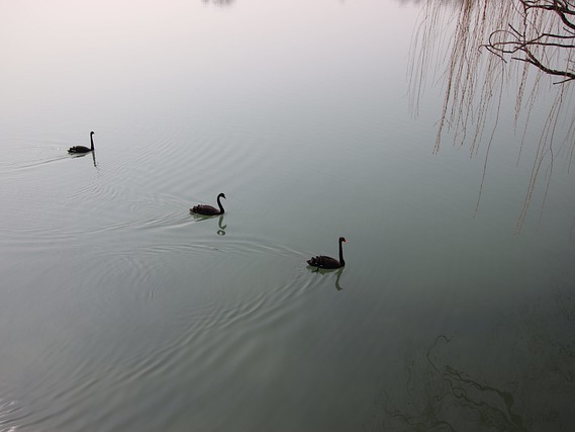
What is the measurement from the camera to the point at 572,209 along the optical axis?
7935 mm

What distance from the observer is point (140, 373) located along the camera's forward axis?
505cm

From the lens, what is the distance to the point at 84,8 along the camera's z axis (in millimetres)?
25224

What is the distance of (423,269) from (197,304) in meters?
2.93

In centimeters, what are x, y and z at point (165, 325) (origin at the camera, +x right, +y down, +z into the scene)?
(-137, 123, 573)

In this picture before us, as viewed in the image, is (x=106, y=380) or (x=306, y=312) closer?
(x=106, y=380)

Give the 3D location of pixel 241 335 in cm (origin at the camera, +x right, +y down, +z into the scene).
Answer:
(-51, 130, 557)

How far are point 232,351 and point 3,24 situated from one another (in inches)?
855

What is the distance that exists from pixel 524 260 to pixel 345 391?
11.2 feet

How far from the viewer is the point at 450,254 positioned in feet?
22.9

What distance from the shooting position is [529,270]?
21.7 feet

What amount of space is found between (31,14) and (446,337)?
24.9 m

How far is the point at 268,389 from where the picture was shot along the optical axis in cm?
489

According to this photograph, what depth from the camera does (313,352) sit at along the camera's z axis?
17.6 ft

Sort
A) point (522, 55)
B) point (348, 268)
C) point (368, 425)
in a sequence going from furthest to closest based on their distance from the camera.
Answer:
point (522, 55) → point (348, 268) → point (368, 425)

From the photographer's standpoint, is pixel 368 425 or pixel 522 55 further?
pixel 522 55

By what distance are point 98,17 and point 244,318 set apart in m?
21.8

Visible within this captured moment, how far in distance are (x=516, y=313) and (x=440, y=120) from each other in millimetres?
6299

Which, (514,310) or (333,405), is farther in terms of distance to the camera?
(514,310)

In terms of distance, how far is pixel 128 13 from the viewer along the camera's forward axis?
24028 millimetres

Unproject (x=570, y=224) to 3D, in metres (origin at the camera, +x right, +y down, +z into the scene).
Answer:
(4.19, 0.12, 7.60)

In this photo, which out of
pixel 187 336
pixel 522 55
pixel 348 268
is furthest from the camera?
pixel 522 55

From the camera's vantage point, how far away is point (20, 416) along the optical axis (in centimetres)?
458
